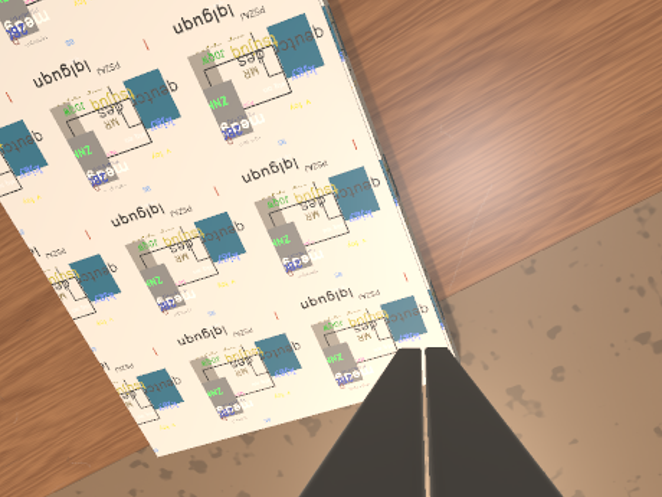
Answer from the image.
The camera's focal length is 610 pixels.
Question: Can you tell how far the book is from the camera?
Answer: Its depth is about 22.5 cm.

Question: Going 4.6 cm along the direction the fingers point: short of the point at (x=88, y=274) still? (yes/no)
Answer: yes

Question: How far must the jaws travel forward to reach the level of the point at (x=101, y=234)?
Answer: About 9.0 cm along the axis.

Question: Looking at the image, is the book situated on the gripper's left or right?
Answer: From what I can see, left.

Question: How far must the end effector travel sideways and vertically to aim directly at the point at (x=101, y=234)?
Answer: I'd say 12.3 cm left and 0.0 cm up.

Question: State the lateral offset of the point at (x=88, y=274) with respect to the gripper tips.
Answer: Should be 13.2 cm left.

